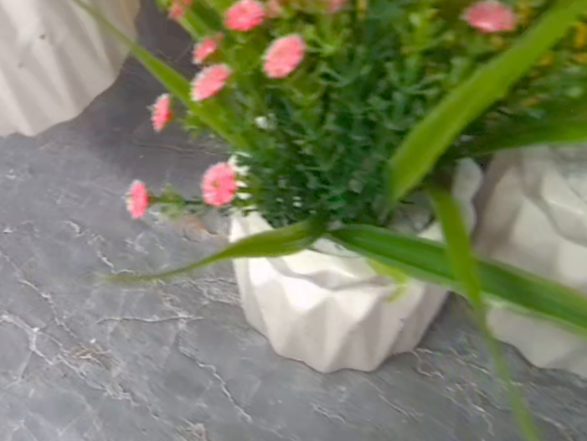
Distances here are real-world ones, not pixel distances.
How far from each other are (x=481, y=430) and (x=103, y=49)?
20.9 cm

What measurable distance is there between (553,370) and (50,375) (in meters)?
0.22

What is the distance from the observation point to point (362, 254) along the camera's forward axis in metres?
0.19

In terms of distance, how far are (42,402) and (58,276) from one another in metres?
0.07

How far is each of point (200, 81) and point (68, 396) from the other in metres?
0.18

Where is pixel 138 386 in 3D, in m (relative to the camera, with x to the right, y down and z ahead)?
(-0.073, 0.074, 0.259)

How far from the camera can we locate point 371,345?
24.1 cm

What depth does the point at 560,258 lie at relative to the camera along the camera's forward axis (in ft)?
0.74

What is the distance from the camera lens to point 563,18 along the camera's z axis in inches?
5.59

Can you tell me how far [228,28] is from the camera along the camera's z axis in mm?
163

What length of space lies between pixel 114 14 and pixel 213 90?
99 mm

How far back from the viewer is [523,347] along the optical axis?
27.3cm

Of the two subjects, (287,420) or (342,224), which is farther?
(287,420)

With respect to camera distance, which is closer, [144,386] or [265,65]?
[265,65]

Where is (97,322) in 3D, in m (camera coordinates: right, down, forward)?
(-0.100, 0.048, 0.276)

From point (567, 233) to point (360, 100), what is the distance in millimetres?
97

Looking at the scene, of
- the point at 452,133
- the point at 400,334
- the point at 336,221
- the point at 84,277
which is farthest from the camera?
the point at 84,277

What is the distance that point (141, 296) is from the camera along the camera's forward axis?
284 millimetres

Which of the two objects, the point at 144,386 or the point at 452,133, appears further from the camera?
the point at 144,386

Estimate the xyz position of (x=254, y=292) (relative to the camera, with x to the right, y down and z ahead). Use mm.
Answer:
(-17, 27, 234)

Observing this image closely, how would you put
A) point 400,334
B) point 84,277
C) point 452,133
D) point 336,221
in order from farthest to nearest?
1. point 84,277
2. point 400,334
3. point 336,221
4. point 452,133

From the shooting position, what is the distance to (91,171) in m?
0.33

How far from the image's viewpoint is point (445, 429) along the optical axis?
25.5 cm
